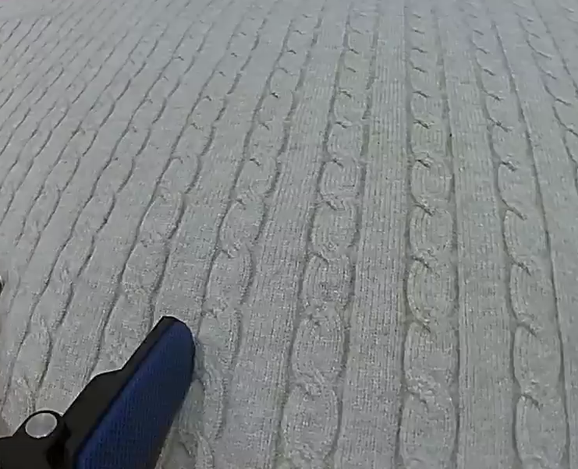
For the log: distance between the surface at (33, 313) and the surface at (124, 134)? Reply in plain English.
Looks like 0.085 m.
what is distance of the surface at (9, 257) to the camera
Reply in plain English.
0.157 m from the camera.
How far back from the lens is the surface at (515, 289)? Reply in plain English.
I'd say 0.123 m.
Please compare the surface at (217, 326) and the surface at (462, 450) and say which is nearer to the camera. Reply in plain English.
The surface at (462, 450), it seems.
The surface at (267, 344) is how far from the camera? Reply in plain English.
Somewhere near 0.127 m.
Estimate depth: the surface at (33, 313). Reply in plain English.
Approximately 0.141 m.
